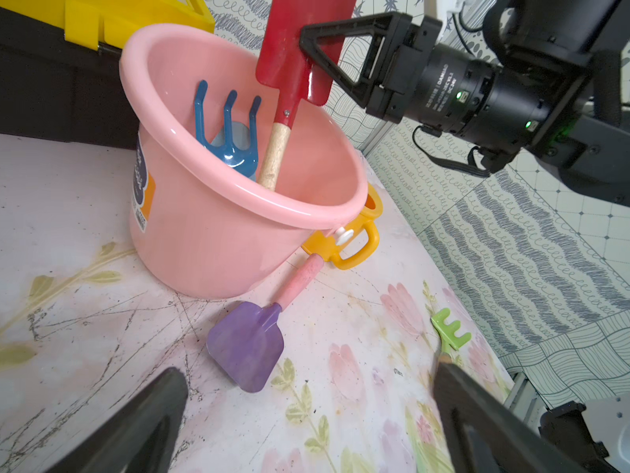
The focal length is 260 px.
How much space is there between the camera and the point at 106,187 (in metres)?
0.299

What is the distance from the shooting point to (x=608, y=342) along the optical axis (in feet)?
1.784

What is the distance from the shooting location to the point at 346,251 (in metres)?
0.509

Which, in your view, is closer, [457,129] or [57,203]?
[457,129]

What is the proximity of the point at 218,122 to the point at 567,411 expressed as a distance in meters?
0.539

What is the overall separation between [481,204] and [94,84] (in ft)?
2.615

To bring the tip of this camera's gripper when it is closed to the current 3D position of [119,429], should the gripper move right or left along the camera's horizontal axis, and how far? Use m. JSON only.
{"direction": "left", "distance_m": 0.047}

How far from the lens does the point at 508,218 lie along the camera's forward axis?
2.161 ft

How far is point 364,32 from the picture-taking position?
8.10 inches

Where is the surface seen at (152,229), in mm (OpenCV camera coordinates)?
(-136, -6, 219)

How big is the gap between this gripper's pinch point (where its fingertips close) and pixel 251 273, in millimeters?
168

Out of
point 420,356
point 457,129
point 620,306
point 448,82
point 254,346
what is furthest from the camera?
point 620,306

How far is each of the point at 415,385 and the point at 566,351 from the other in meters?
0.432

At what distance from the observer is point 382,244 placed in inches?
23.85

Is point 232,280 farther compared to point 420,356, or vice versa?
point 420,356

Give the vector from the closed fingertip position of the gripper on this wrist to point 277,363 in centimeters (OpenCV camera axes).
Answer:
(-4.2, 8.7, 20.7)

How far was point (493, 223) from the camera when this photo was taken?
683 millimetres

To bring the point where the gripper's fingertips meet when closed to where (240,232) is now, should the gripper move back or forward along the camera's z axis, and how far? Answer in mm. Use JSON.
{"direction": "forward", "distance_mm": 99}

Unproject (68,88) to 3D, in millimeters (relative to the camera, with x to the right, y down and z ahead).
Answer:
(-243, -137, 253)

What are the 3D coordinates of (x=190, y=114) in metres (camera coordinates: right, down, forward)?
(-0.131, -0.121, 0.275)

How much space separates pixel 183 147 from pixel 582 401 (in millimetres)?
848

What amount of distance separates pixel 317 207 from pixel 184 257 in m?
0.126

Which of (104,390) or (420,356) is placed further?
(420,356)

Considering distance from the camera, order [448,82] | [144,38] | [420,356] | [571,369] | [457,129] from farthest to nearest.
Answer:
[571,369]
[420,356]
[457,129]
[448,82]
[144,38]

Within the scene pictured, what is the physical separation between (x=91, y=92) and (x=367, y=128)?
0.768 metres

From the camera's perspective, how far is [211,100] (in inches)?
11.14

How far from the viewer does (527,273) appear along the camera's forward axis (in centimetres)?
63.5
